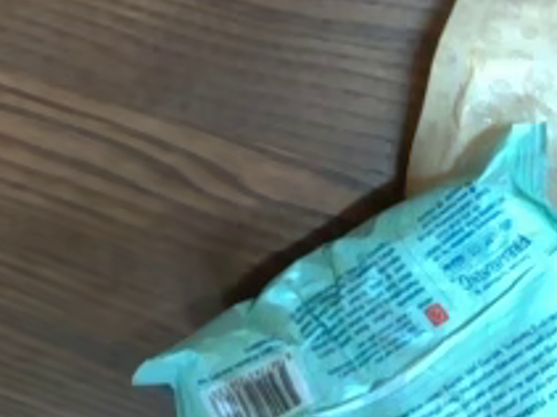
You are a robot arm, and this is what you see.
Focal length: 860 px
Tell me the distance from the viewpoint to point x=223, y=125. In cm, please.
26.2

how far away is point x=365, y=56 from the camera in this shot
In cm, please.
25.8

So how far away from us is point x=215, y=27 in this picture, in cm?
26.0

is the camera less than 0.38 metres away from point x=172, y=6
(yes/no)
yes

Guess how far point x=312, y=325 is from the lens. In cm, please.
23.0

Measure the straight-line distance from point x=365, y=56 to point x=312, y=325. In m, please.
0.083

